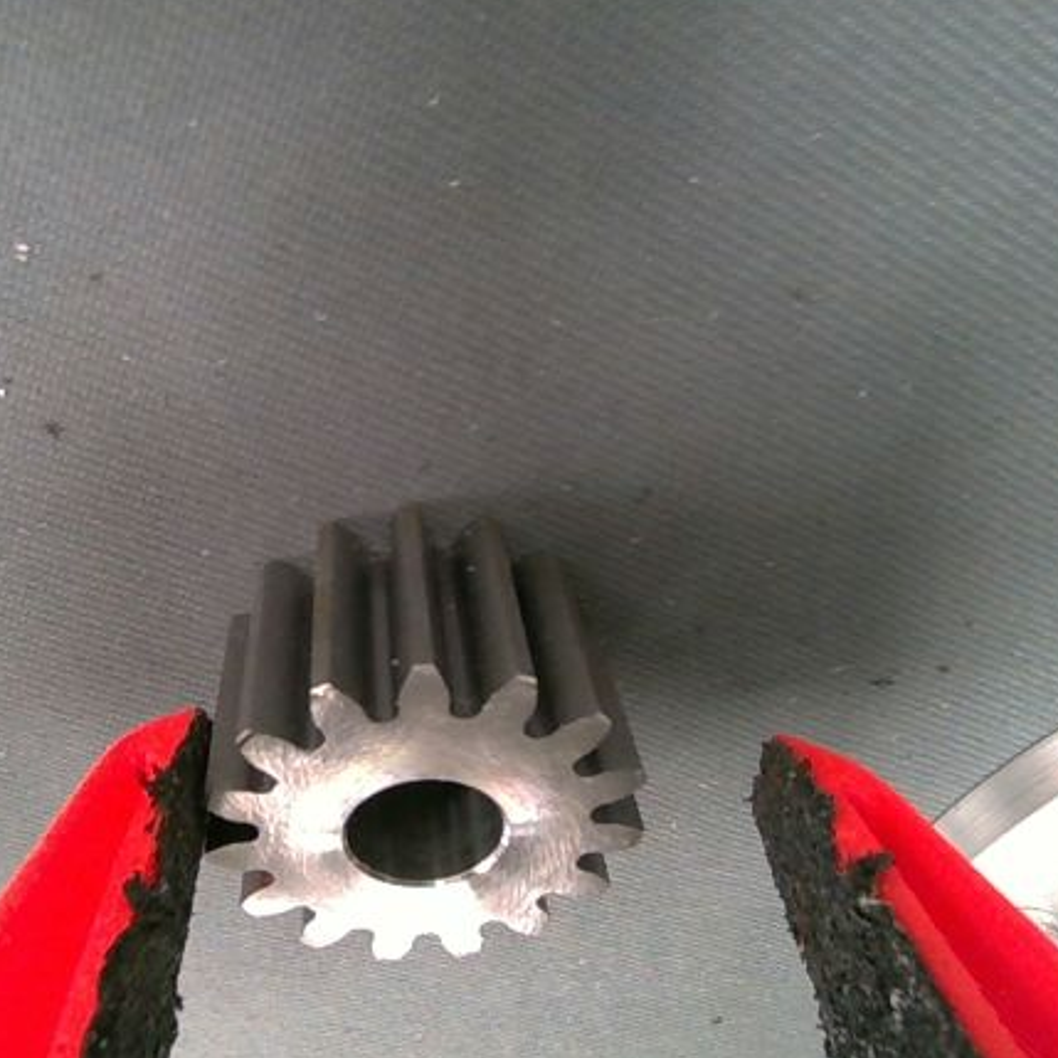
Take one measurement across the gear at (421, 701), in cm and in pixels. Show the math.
Real size ~ 4.3 cm
Edge pixels: (415, 509), (430, 932)
Size in pixels = sqrt((430 - 415)**2 + (932 - 509)**2) = 423 px
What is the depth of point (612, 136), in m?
0.08
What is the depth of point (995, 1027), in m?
0.06
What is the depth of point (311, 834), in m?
0.09
